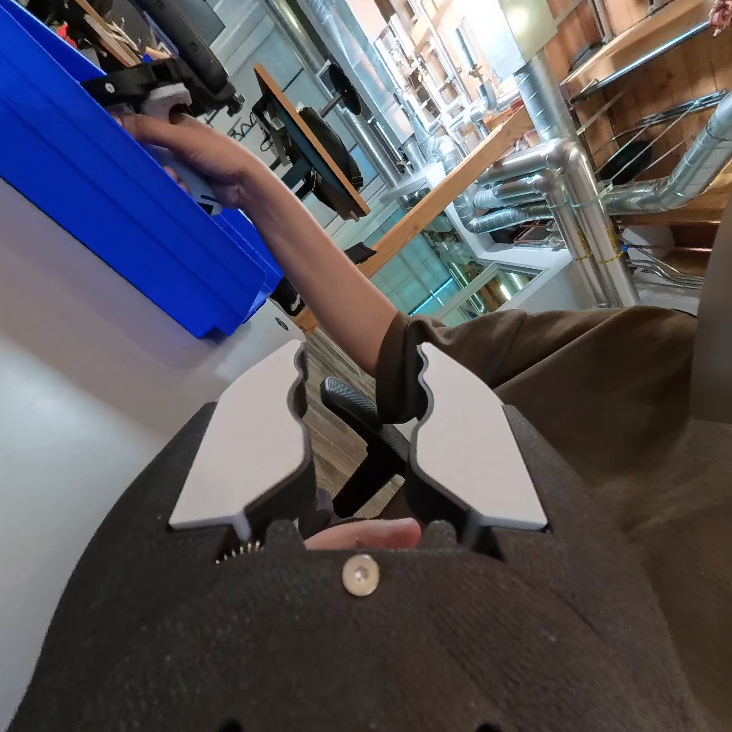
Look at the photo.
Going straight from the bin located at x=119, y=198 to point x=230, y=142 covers 117 millimeters.
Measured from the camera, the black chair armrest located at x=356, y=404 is 416 millimeters away.
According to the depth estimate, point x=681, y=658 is 164 millimeters from the camera.
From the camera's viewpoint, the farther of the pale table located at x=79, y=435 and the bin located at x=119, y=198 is the bin.
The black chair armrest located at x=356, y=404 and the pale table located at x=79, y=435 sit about 291 millimeters from each other.
